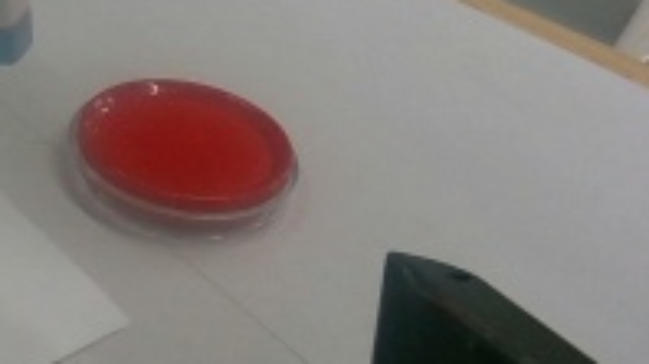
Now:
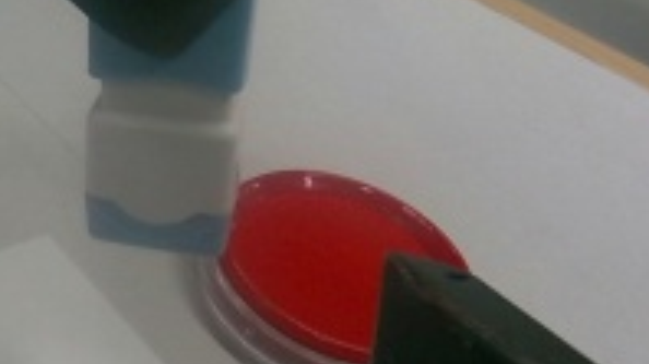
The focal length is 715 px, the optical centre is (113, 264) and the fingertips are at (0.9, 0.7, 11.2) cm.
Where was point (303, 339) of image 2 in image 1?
[140, 194]
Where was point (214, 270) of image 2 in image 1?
[74, 151]
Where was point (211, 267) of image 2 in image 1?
[73, 151]
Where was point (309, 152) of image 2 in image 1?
[163, 66]
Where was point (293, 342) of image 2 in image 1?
[137, 199]
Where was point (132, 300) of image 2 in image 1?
[10, 178]
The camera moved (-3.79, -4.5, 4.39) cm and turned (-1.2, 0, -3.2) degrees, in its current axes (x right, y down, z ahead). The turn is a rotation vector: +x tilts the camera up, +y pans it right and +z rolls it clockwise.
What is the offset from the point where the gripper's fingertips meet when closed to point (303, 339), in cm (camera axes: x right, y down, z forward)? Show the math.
Same point in image 1: (140, 194)
Lens distortion: small
Without the rotation = (140, 194) rotated by (1.2, 0, 3.2) degrees = (144, 180)
Parallax in x = 144 - 303 = -159 px
Pixels from centre = 144 - 113 = 31 px
Depth = (focal length * move right - pixels from centre * move ahead) / parallax = (715 * (-3.79) - 31 * 4.39) / (-159) = (-2709.85 - 136.09) / (-159) = -2845.94 / (-159) = 17.9 cm
Right of the camera = (x - centre x) * depth / focal length = (303 - 113) * 17.9 / 715 = 4.8 cm
Down from the camera = (y - centre y) * depth / focal length = (339 - 264) * 17.9 / 715 = 1.9 cm
Offset = (right, down, depth) - fingertips = (4.8, 1.9, 17.9) - (0.9, 0.7, 11.2) = (3.9, 1.2, 6.7) cm
Between the fingers? no
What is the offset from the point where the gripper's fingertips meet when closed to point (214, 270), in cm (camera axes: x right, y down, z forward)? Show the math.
Same point in image 1: (74, 151)
Lens distortion: small
Without the rotation = (74, 151) rotated by (1.2, 0, 3.2) degrees = (81, 134)
Parallax in y = 134 - 270 = -136 px
Pixels from centre = 134 - 264 = -130 px
Depth = (focal length * move down - pixels from centre * move ahead) / parallax = (715 * (-4.5) - (-130) * 4.39) / (-136) = (-3217.5 - (-570.7)) / (-136) = -2646.8 / (-136) = 19.5 cm
Right of the camera = (x - centre x) * depth / focal length = (214 - 113) * 19.5 / 715 = 2.8 cm
Down from the camera = (y - centre y) * depth / focal length = (270 - 264) * 19.5 / 715 = 0.2 cm
Offset = (right, down, depth) - fingertips = (2.8, 0.2, 19.5) - (0.9, 0.7, 11.2) = (1.9, -0.5, 8.3) cm
Between the fingers? no
